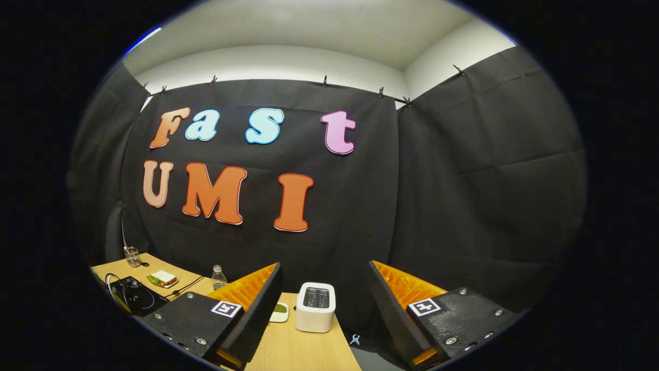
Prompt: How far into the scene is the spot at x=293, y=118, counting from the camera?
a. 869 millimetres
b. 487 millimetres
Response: a

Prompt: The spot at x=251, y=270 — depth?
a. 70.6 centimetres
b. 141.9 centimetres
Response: a

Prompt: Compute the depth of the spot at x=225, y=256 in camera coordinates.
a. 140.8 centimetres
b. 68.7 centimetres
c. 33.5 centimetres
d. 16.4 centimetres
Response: b

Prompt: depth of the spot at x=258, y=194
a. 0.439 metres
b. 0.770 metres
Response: b

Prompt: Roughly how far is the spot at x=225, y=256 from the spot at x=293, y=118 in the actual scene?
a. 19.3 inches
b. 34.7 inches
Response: b

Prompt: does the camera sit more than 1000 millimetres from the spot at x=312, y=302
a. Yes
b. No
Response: b

